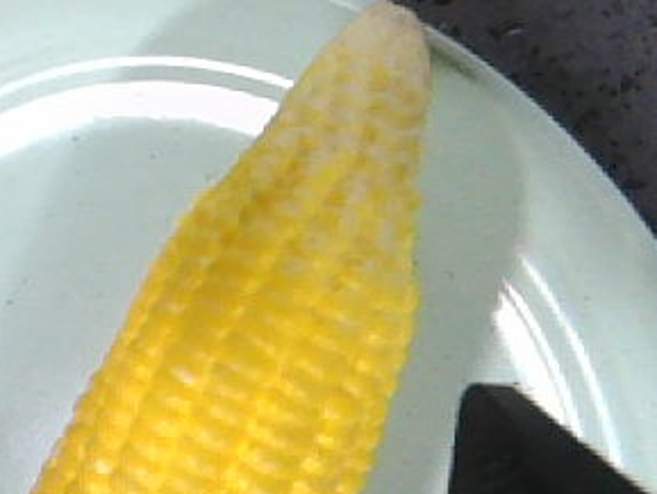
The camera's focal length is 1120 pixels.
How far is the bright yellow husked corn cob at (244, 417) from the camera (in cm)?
16.2
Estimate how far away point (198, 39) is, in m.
0.18
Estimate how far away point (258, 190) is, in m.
0.15
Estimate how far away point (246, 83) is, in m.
0.18
